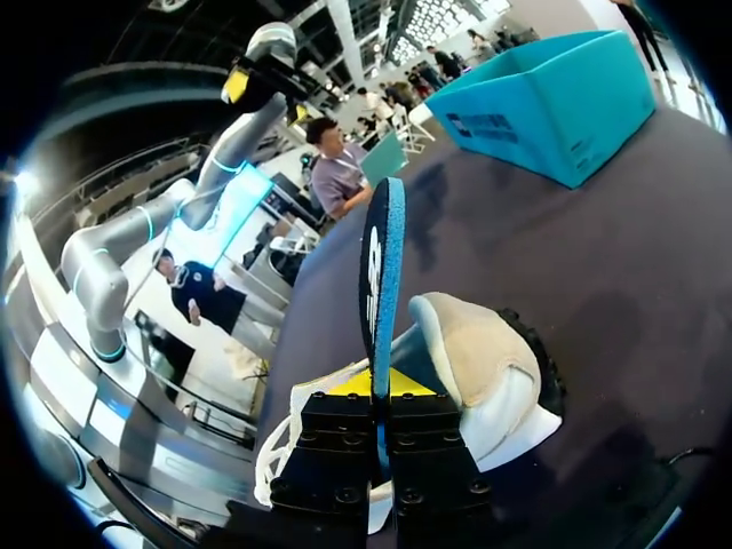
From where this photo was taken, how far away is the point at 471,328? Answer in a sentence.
From the viewpoint of this photo, the point at 471,328 is 9.4 centimetres away.
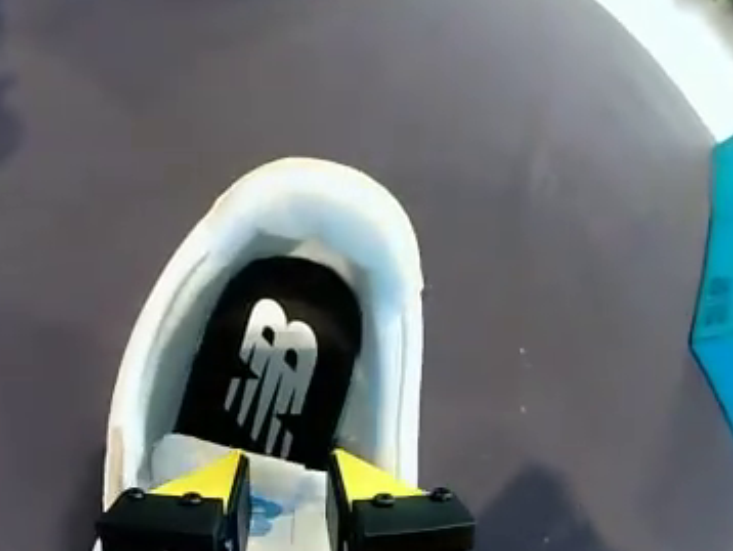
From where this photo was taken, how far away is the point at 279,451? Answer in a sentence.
From the viewpoint of this photo, the point at 279,451 is 14.4 centimetres away.
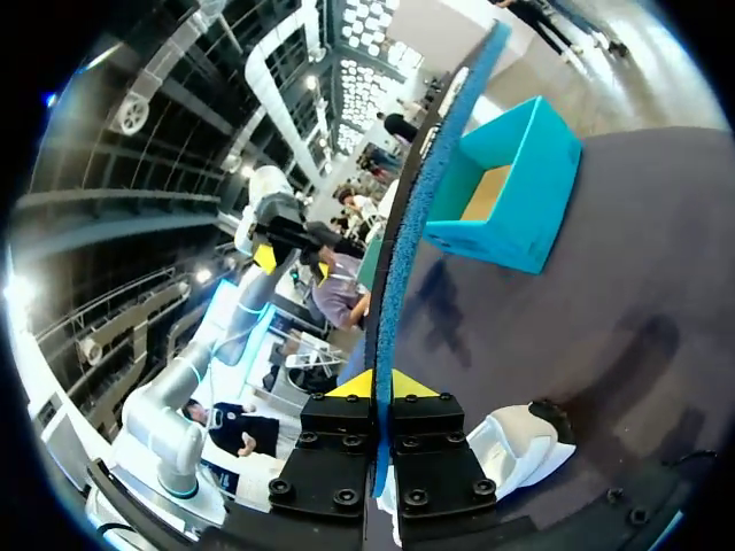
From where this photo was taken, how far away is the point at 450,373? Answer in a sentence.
From the viewpoint of this photo, the point at 450,373 is 40.8 centimetres away.
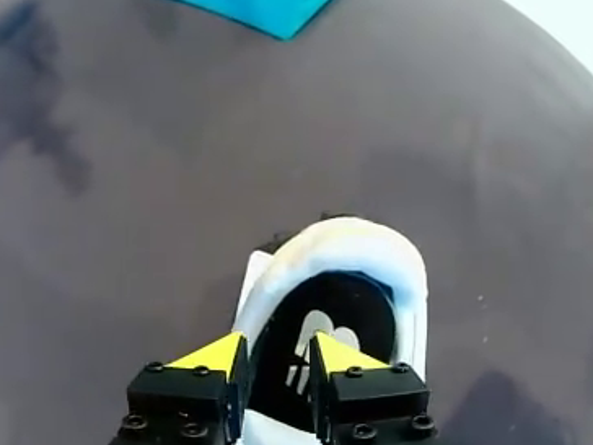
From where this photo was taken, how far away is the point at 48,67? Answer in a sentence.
From the viewpoint of this photo, the point at 48,67 is 24.9 centimetres away.
